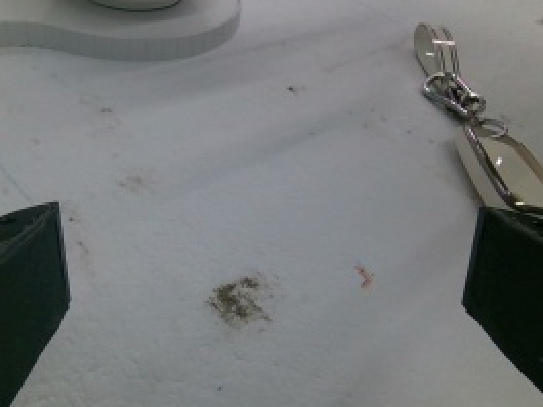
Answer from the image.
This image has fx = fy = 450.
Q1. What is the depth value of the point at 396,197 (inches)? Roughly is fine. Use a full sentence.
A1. The point at 396,197 has a depth from the camera of 9 in.

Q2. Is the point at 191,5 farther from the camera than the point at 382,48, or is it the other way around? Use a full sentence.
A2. Between the point at 191,5 and the point at 382,48, the object deeper in the scene is the point at 382,48.

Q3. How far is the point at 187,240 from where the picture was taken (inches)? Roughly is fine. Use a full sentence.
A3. Relative to the camera, the point at 187,240 sits at a depth of 7 in.

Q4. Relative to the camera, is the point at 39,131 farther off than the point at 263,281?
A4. Yes

